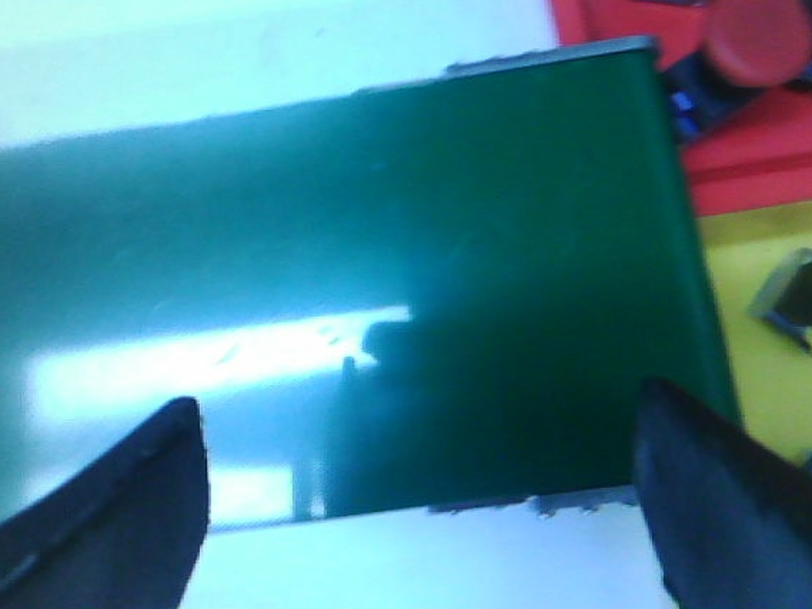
### Current distance from fingertips to the red tray at column 795, row 146? A rough figure will do.
0.27 m

### On which side, left or right, of the fingers is the red domed knob at column 761, row 37?
Right

### Tell me the distance from the viewpoint to the red domed knob at column 761, row 37. A rough figure will do.
0.25 m

### To get the red domed knob at column 761, row 37 straight ahead of the gripper, up or down in its camera view?
Up

### The yellow tray at column 805, row 402 — how far ahead of the fingertips along the approach axis? A rough figure will do.
0.16 m

